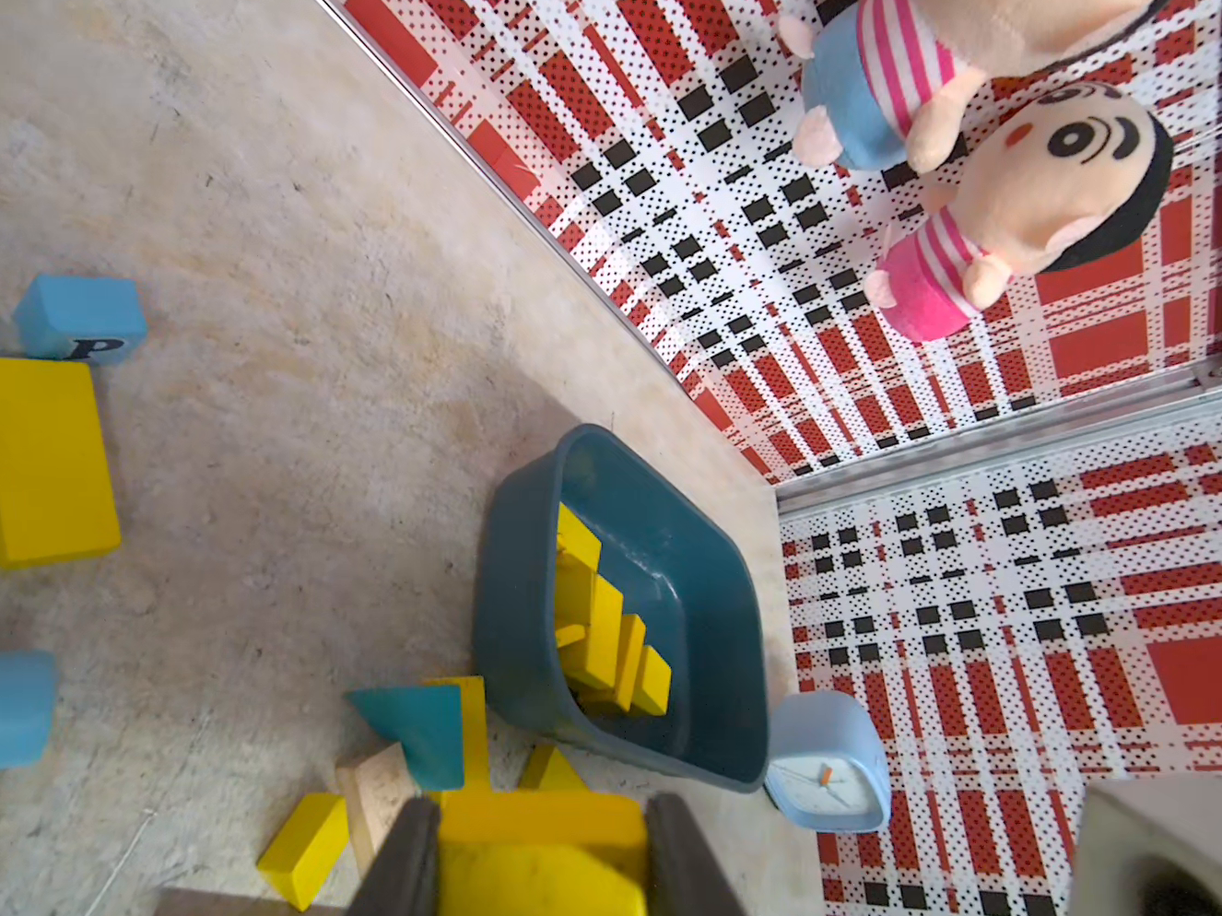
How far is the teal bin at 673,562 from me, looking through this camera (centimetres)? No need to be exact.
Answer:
Around 49 centimetres
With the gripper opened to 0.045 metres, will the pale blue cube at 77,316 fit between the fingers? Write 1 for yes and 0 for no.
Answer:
1
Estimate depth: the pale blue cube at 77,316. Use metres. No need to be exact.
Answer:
Around 0.20 metres
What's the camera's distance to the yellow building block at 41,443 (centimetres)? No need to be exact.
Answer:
Around 19 centimetres
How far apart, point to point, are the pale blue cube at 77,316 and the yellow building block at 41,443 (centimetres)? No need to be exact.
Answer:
Around 4 centimetres
